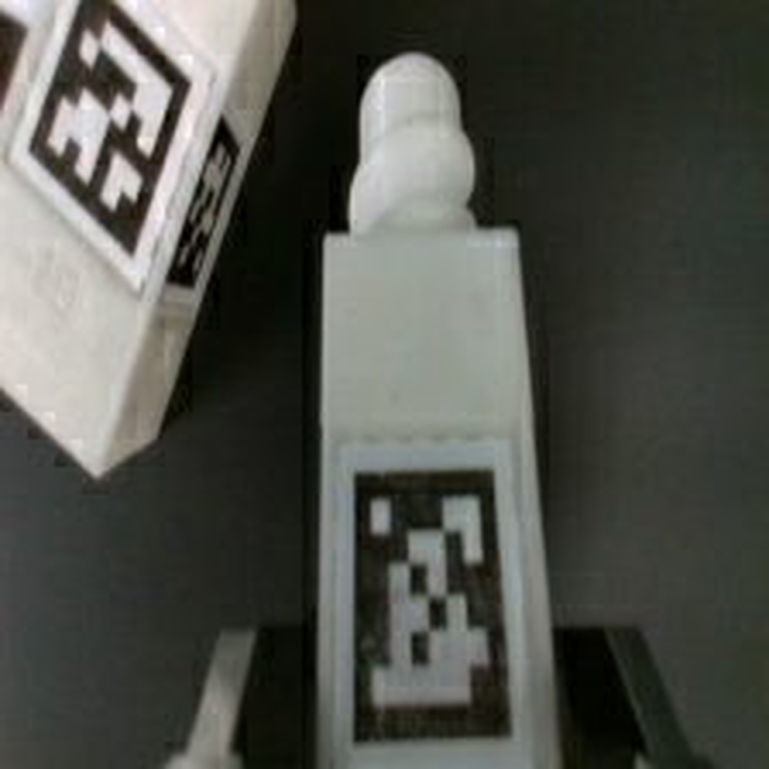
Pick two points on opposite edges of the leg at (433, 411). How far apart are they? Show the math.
Real size ≈ 2.9 cm
Edge pixels: (320, 411), (530, 411)
Size in the image = 530 − 320 = 210 px
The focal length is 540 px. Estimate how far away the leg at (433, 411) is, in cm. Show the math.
Depth = focal length × real size ÷ size in the image = 540 × 2.9 ÷ 210 = 7.5 cm
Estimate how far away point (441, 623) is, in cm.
6.8
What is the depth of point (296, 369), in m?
0.12
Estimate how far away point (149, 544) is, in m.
0.12
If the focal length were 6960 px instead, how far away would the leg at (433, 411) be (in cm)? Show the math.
Depth = focal length × real size ÷ size in the image = 6960 × 2.9 ÷ 210 = 96.1 cm
